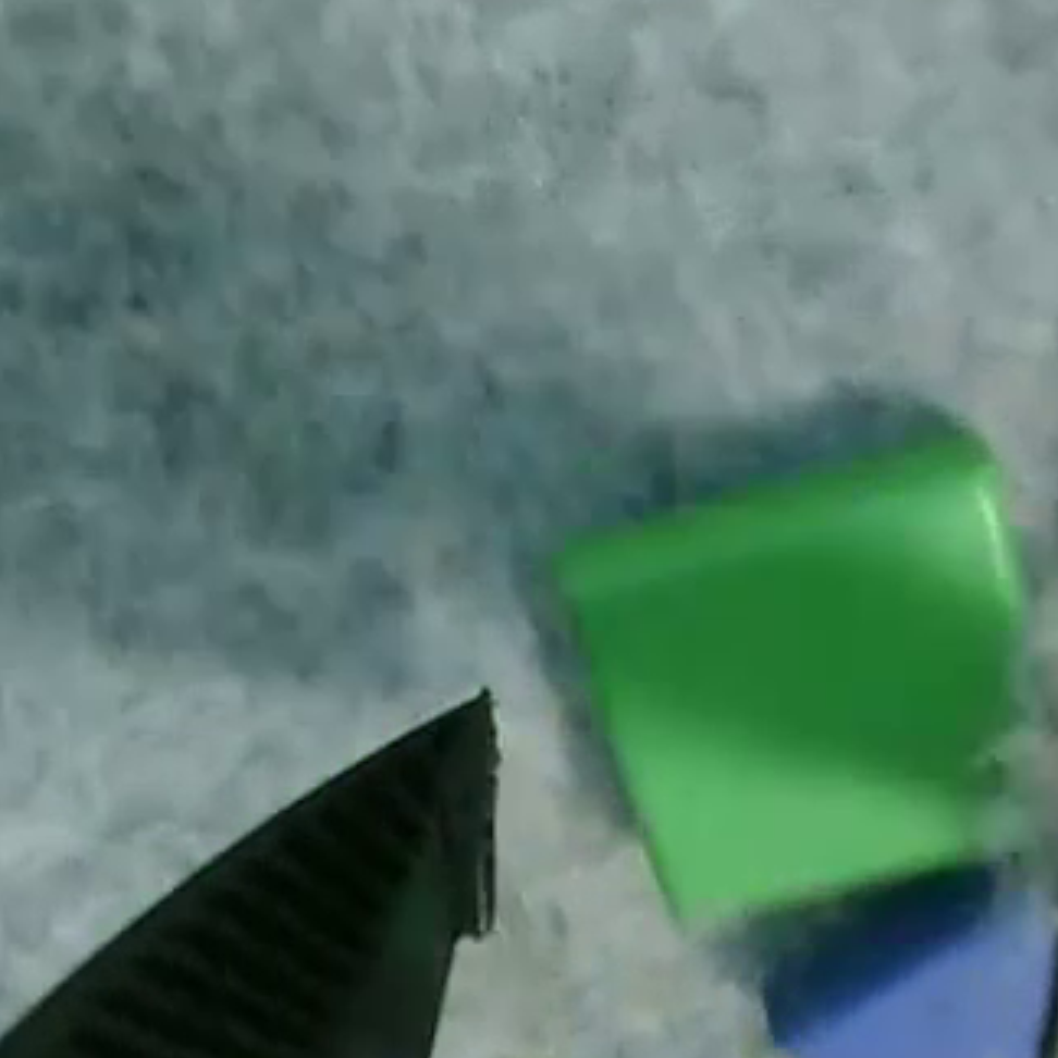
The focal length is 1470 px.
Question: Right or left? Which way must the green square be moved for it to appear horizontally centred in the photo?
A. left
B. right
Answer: A

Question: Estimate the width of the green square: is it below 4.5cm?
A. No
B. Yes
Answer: B

